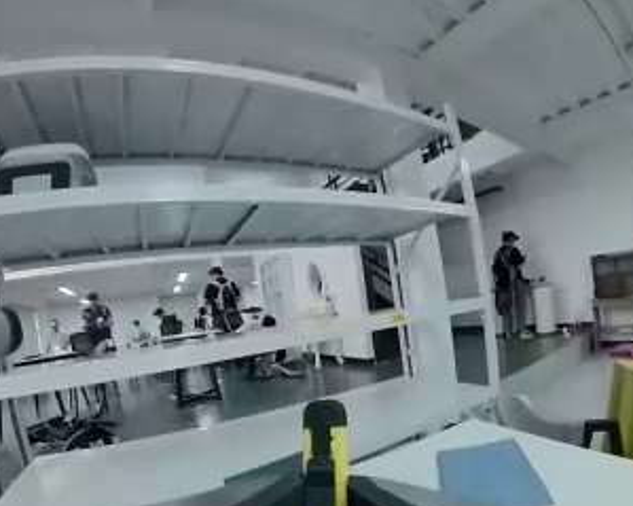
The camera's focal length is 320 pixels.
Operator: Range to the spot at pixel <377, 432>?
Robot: 0.96 m.
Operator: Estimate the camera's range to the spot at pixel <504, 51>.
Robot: 2.16 m.
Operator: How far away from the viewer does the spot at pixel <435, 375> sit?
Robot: 1.65 m.
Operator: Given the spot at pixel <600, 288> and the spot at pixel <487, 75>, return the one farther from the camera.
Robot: The spot at pixel <600, 288>.
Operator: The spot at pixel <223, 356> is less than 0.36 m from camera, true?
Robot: No.
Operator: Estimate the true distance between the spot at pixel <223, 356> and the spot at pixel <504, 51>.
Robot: 2.87 m.
